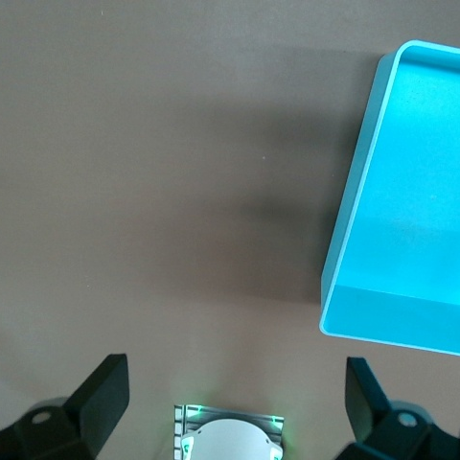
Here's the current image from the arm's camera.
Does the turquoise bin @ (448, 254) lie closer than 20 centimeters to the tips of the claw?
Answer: No
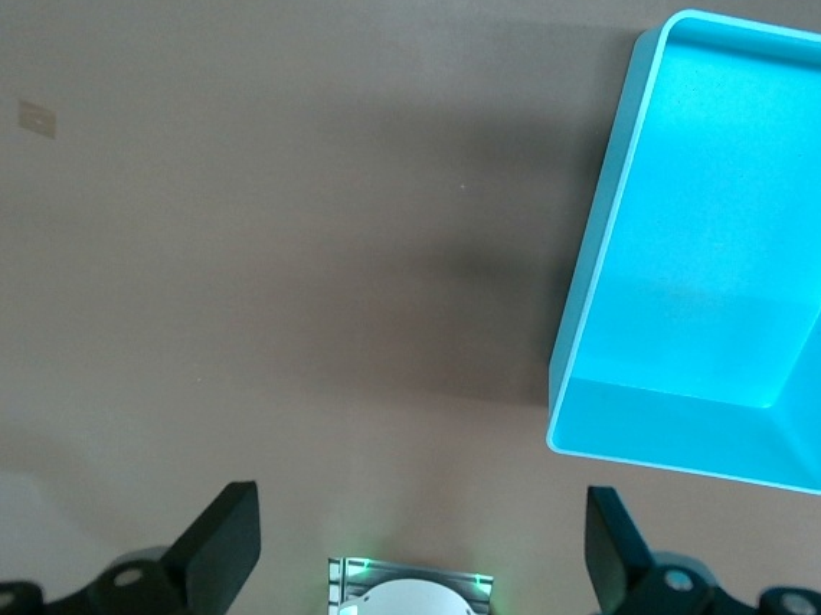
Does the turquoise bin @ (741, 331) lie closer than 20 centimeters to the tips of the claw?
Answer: No
